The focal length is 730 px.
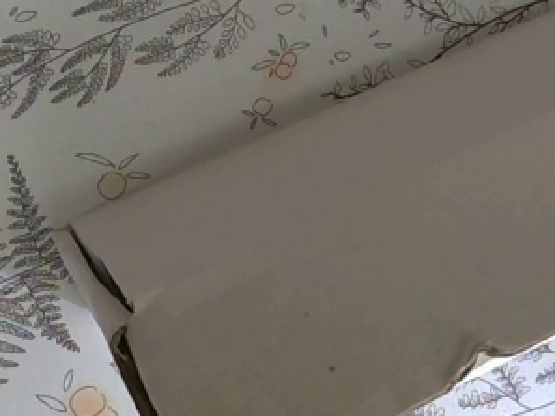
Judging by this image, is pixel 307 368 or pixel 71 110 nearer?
pixel 307 368

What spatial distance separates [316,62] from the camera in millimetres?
232

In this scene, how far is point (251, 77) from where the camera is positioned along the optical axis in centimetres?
22.5

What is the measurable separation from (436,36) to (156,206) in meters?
0.114

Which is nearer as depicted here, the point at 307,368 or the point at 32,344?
the point at 307,368

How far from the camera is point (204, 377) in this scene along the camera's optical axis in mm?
103

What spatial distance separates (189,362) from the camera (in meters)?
0.106

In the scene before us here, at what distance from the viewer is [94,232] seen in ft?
0.597

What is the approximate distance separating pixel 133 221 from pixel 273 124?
0.067m

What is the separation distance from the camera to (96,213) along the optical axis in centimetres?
20.2

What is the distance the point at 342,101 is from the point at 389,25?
0.029 m

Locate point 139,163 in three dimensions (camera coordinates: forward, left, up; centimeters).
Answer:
(21.5, 4.2, 1.3)

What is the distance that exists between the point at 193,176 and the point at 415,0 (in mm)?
95

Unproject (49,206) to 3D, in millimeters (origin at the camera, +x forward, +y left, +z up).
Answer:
(207, 67, 1)

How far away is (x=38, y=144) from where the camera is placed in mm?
204

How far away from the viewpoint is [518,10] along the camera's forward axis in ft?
0.837

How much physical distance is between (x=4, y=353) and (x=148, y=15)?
10.8 centimetres

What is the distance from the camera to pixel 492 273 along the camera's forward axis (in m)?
0.118

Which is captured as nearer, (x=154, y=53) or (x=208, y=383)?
(x=208, y=383)

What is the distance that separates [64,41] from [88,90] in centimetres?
1.5

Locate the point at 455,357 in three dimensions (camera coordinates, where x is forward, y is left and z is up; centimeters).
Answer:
(10.4, -2.4, -2.1)
